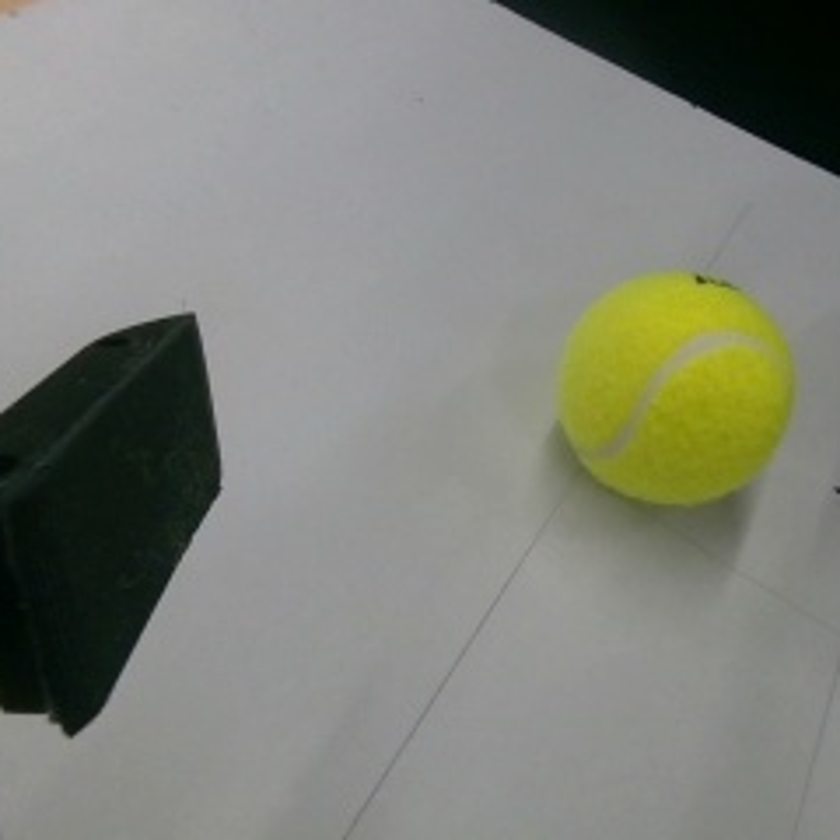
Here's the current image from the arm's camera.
Q1. width check, the ball at x=680, y=390 vs 4 cm: is it wider
Yes or no?
A1. yes

Q2. Tell me how far into the scene the ball at x=680, y=390 sits, measured from the camera. Report lengths in cm.
A2. The camera is 19.0 cm from the ball at x=680, y=390.

